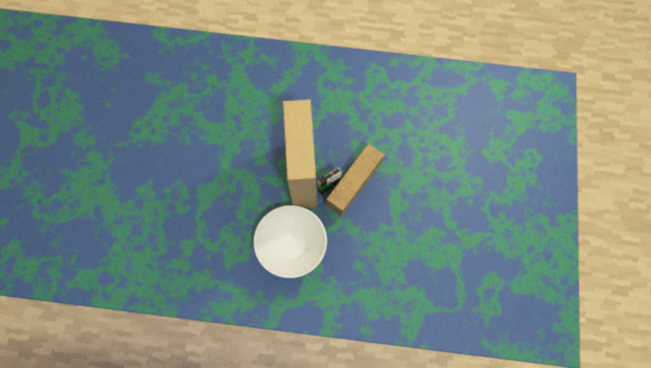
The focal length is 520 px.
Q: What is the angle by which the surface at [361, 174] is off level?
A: 1 degree
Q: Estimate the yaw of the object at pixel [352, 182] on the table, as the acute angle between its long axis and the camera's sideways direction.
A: 54 degrees
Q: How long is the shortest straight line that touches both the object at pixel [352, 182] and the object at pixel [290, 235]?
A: 0.036 metres
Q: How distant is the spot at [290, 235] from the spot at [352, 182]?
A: 0.160 metres
